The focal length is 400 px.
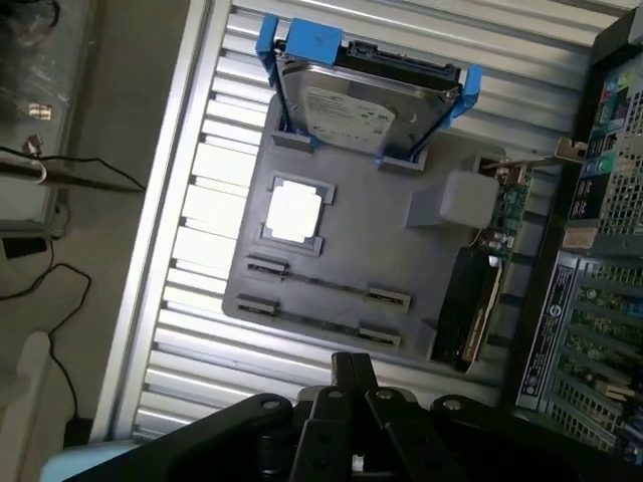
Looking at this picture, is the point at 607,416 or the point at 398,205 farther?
the point at 398,205

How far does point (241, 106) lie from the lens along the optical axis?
1.195 ft

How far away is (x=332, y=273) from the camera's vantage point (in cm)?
35.7

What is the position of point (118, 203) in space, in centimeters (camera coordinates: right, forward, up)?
(-63.5, 123.0, 13.2)

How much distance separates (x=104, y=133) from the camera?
3.919 ft

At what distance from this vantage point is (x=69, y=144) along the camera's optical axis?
119.8 cm

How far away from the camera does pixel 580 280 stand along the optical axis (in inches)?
13.16

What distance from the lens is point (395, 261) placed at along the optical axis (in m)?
0.35

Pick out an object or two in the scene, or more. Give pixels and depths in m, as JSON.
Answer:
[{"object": "upright expansion card", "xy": [483, 291], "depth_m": 0.283}, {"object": "square silver processor", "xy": [293, 212], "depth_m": 0.342}, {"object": "hard drive", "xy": [367, 106], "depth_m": 0.241}]

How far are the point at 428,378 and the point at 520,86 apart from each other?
0.28 m

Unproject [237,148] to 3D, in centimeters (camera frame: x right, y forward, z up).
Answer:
(-7.7, 36.6, 9.0)

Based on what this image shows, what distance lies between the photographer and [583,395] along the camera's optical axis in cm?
29.8

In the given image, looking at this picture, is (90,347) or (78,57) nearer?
(78,57)

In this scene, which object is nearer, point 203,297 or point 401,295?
point 401,295

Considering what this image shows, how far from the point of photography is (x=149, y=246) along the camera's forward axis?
36.5cm

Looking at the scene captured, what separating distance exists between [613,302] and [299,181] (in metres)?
0.26

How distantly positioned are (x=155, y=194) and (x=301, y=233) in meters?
0.14

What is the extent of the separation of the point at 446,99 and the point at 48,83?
1.24m
